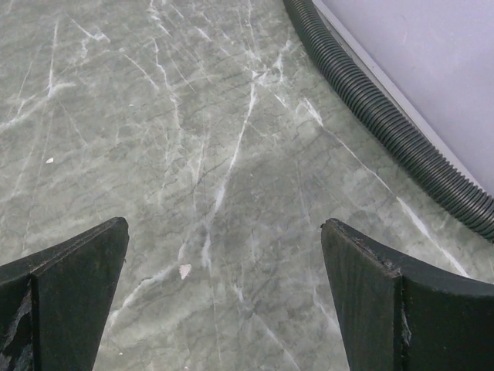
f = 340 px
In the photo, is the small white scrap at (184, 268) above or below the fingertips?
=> below
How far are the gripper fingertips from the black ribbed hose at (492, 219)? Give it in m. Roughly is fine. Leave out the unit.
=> 0.18
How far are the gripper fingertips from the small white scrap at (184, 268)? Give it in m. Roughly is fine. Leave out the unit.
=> 0.08
